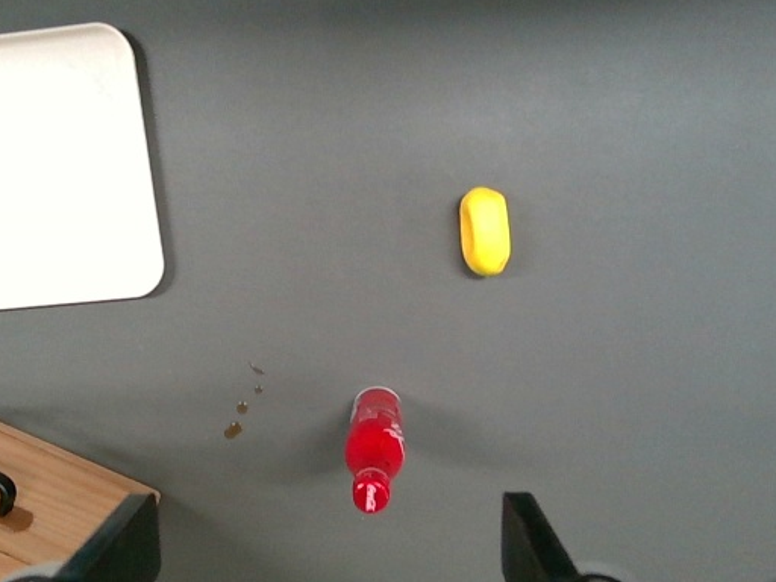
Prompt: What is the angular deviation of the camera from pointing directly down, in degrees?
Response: 8

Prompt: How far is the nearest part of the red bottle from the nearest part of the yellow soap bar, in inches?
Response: 5.6

